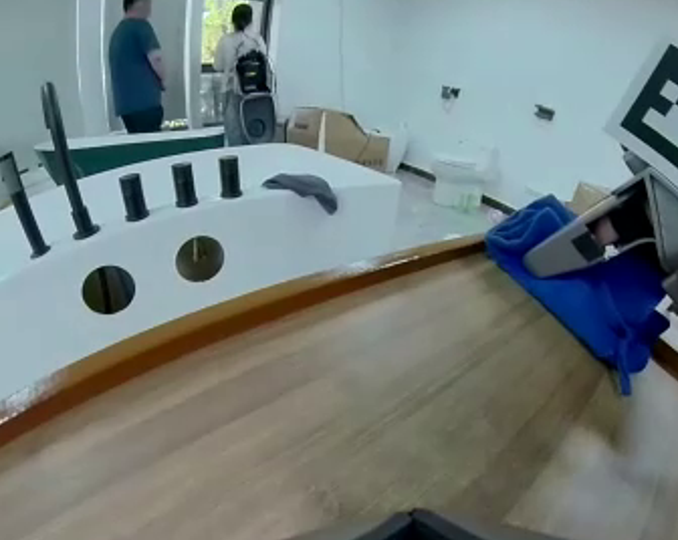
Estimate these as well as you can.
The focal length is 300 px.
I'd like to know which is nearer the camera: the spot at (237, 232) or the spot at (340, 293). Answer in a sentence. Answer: It looks like the spot at (340, 293) is nearer.
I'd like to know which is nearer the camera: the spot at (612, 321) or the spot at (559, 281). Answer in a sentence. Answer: It looks like the spot at (612, 321) is nearer.
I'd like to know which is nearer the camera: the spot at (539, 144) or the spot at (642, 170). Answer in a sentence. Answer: It looks like the spot at (642, 170) is nearer.
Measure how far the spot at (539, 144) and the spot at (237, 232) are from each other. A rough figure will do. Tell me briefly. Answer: Around 307 cm, point to point.
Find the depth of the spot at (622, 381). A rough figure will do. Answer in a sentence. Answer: It's 13 cm away.
